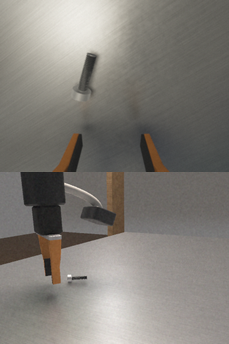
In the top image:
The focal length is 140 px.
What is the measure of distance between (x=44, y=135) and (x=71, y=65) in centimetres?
7.8

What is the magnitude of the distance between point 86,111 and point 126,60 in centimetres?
5.9

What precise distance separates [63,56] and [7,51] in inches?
1.64

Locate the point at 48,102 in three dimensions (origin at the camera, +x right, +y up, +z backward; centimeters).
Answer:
(-5.9, -1.4, -12.2)

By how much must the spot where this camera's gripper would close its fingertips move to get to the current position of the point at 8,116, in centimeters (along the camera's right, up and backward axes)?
(-9.5, 1.7, -1.0)

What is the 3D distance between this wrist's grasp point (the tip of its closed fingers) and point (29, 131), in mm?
82

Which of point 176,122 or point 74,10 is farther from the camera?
point 176,122

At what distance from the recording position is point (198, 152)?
6.00 inches

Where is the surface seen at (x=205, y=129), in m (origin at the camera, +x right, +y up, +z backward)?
(0.093, -0.044, -0.141)

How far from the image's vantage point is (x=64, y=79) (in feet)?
0.38

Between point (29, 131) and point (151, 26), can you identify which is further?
point (29, 131)

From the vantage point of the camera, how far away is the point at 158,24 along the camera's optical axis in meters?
0.10

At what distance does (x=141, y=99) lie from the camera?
0.12m

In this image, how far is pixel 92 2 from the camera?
96 mm

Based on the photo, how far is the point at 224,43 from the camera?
110 mm

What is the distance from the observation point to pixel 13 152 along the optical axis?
14.2cm

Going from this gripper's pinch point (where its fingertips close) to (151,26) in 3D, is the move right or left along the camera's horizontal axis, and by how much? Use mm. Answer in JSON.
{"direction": "right", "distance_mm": 31}

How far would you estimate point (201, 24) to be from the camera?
0.341 feet

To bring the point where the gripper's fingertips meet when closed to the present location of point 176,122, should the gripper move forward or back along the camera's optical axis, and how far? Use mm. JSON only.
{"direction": "forward", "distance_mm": 21}

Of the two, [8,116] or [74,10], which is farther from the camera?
[8,116]

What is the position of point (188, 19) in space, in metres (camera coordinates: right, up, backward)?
(0.055, 0.049, -0.102)

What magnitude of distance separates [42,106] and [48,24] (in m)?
0.07

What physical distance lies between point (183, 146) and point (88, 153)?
0.10 metres

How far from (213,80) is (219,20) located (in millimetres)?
49

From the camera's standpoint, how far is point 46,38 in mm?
103
